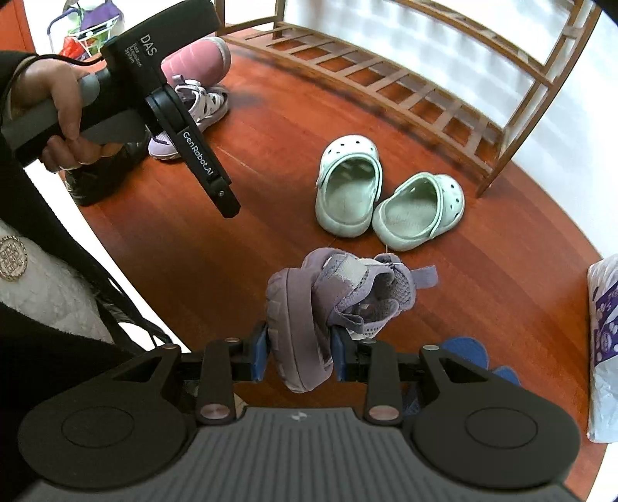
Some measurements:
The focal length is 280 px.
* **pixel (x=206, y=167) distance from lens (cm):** 18.2
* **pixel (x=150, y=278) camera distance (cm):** 30.2
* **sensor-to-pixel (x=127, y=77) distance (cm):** 13.4
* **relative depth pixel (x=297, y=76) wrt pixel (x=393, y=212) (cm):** 18.6
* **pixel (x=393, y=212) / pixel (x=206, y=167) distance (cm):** 25.3
